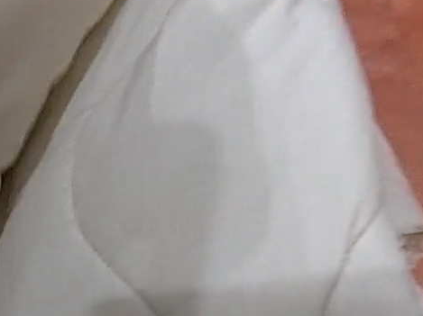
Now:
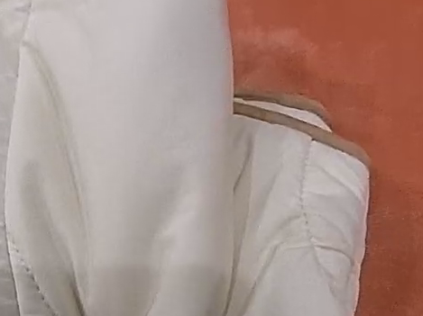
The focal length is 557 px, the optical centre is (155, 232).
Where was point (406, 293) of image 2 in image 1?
out of view
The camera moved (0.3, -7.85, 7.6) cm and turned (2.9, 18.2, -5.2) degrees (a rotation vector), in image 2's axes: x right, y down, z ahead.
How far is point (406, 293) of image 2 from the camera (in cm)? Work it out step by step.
In image 1: out of view, so can't triangulate
Depth by eye: about 14.4 cm
